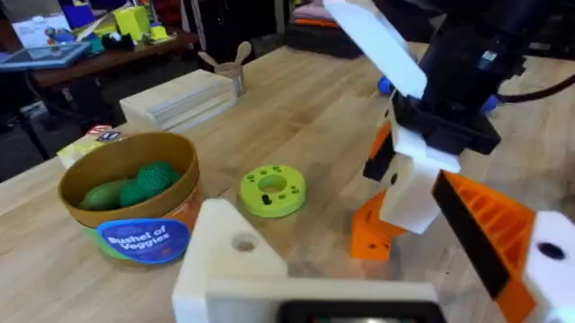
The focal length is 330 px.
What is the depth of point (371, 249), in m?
0.342
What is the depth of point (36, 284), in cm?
35.5
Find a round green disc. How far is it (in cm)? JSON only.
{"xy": [272, 185], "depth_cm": 44.8}
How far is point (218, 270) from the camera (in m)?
0.104
